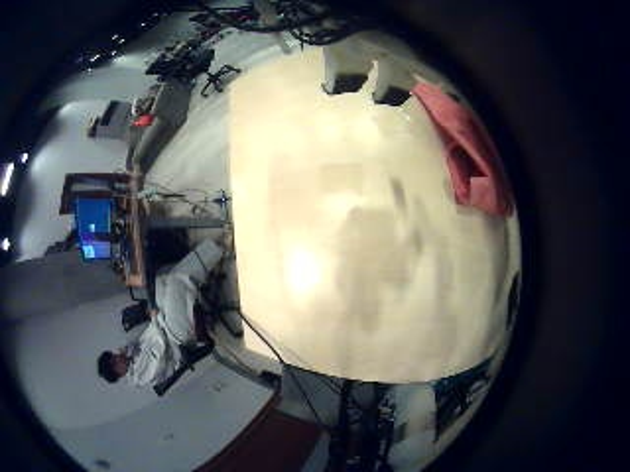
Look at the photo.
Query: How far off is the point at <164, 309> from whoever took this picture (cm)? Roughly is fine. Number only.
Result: 89
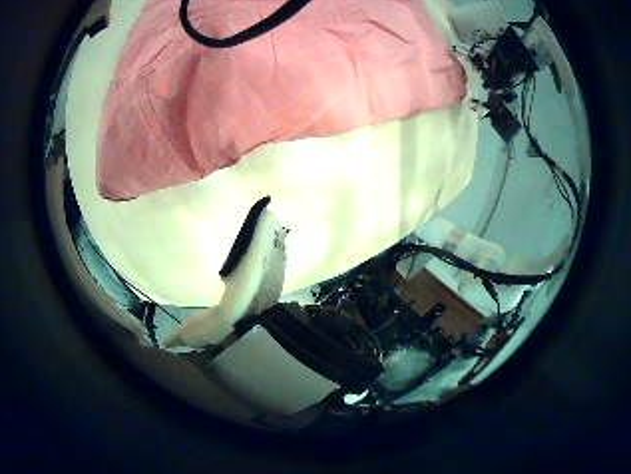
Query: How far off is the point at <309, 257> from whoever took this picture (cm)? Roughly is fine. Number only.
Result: 28
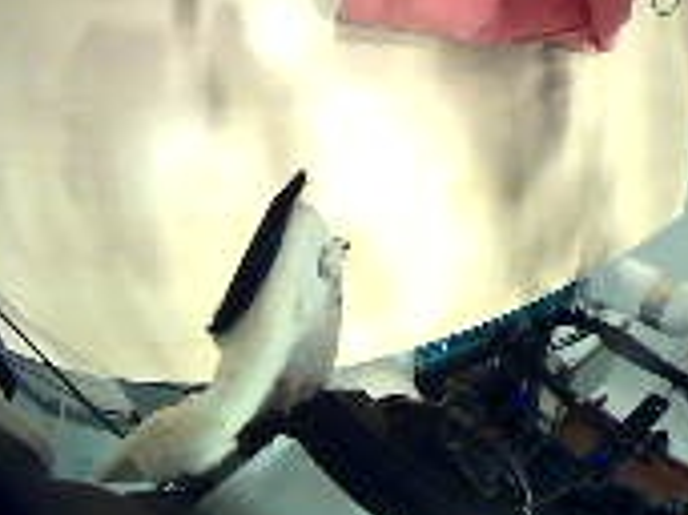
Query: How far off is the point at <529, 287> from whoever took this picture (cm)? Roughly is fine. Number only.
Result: 35
